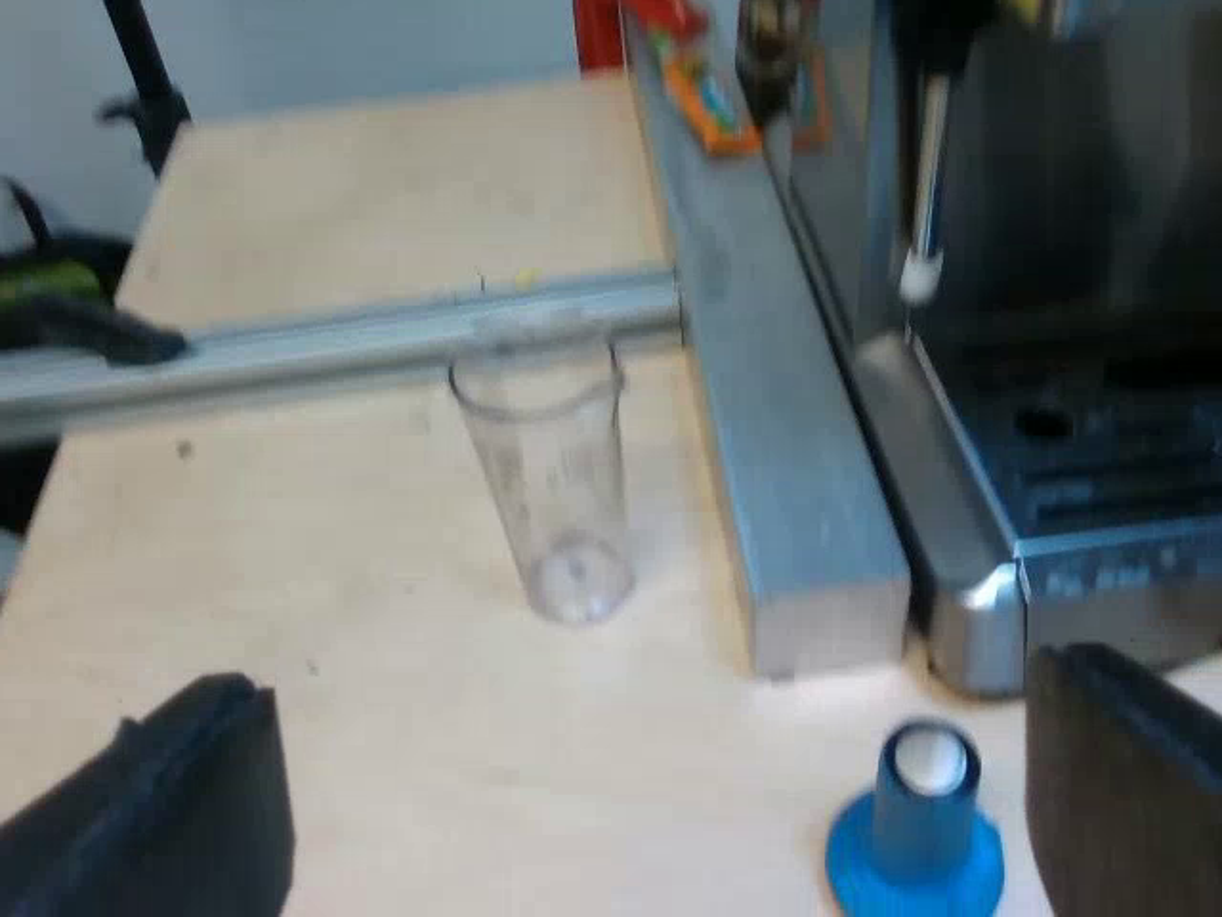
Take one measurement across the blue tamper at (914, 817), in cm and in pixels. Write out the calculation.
True span ≈ 4.3 cm
Edge pixels: (835, 817), (988, 817)
Span in pixels = 988 - 835 = 153 px
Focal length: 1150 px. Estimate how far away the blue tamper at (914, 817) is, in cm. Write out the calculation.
Depth = focal length × true span / span in pixels = 1150 × 4.3 / 153 = 32.3 cm
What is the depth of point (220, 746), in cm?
10.3
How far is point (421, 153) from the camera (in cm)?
66.2
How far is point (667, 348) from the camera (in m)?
0.52
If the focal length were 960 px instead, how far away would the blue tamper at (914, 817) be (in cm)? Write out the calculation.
Depth = focal length × true span / span in pixels = 960 × 4.3 / 153 = 27.0 cm
